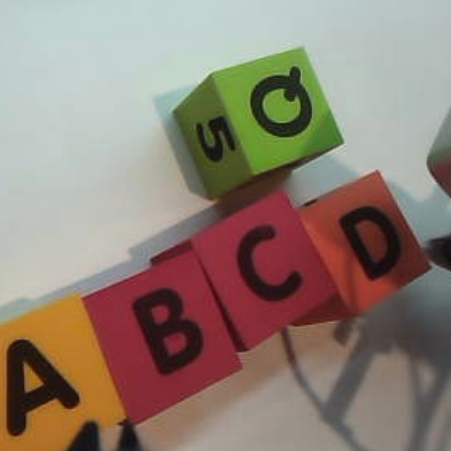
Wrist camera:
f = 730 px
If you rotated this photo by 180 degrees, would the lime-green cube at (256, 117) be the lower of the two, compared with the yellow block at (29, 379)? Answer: yes
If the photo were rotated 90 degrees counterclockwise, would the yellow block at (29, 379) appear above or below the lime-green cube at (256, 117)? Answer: below
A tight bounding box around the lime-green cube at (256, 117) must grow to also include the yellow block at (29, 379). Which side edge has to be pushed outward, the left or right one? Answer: left
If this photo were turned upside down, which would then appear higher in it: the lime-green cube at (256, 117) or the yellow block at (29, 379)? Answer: the yellow block
